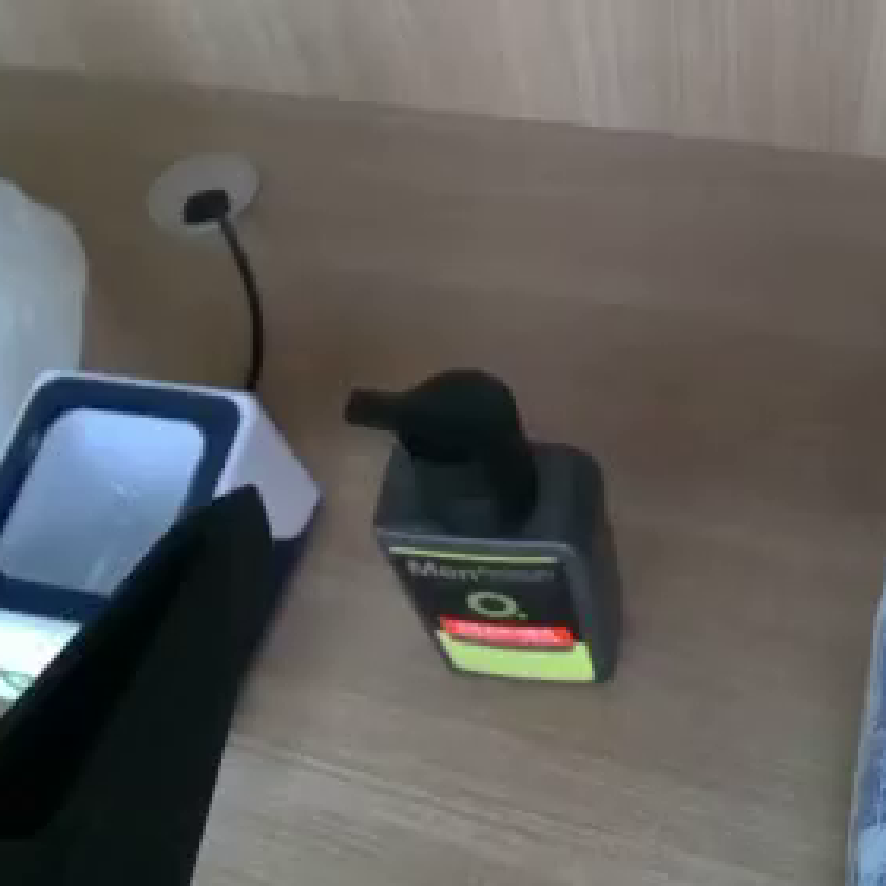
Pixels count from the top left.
**Width across the bottle, please. [centimeters] Answer in JSON.**
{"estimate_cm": 6.6}

